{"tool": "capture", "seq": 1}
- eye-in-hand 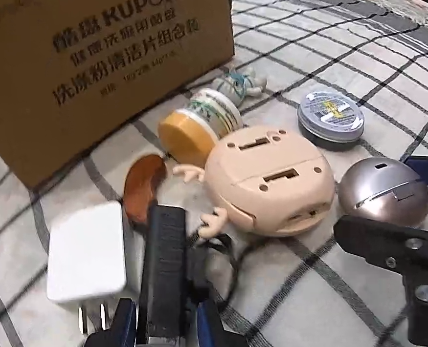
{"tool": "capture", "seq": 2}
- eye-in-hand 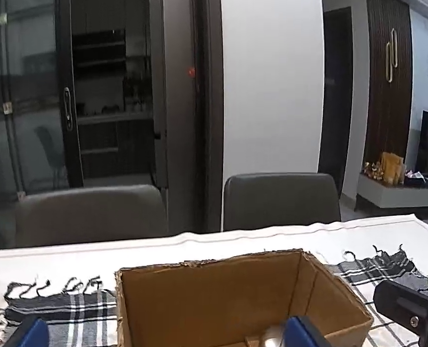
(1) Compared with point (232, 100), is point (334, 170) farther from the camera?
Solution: Yes
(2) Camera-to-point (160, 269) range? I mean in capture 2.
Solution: Point (160, 269) sits about 31.3cm away.
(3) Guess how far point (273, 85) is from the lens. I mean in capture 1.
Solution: I'd estimate 25.9cm.
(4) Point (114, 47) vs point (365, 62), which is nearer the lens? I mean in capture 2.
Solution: It's point (365, 62).
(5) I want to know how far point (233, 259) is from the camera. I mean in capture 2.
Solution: Its depth is about 33.6cm.
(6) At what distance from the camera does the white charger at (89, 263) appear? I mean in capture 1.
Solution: Its depth is about 13.3cm.
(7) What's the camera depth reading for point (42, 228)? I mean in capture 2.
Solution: Approximately 62.1cm.
